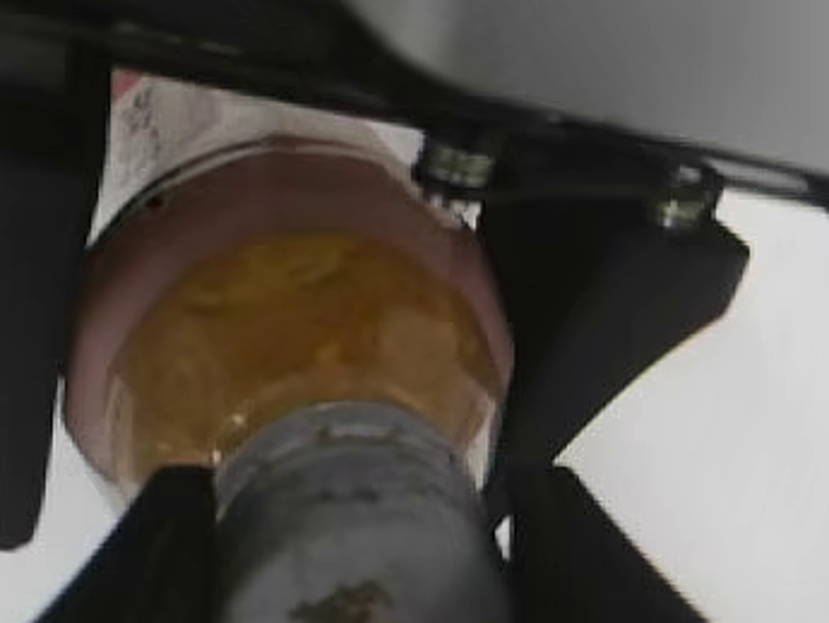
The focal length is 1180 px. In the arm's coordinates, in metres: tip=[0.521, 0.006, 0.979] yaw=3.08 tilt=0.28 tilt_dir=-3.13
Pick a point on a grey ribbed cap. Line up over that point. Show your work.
Grey ribbed cap: pixel (361, 614)
Going straight down, the gripper lands at: (367, 564)
Gap right in the picture ≈ -0.006 m
Gap up in the picture ≈ 0.010 m (measured in the arm's xy plane; from this camera angle, the point appears below the landing spot)
Picture right, in the arm's axes = (cos(yaw), sin(yaw)) = (cos(3.08), sin(3.08)) = (-0.998, 0.062)
Picture up, in the arm's axes = (-sin(yaw), cos(yaw)) = (-0.062, -0.998)
Move = gap right × picture right + gap up × picture up = -0.006 × (-0.998, 0.062) + 0.010 × (-0.062, -0.998) = (0.005, -0.010) m
Goal = tip + move = (0.521, 0.006) + (0.005, -0.010) = (0.526, -0.004) m
Distance to move = √(0.005² + (-0.010)²) = 0.011 m
Lined up already (within 0.02 m)? 0.011 < 0.02, so yes
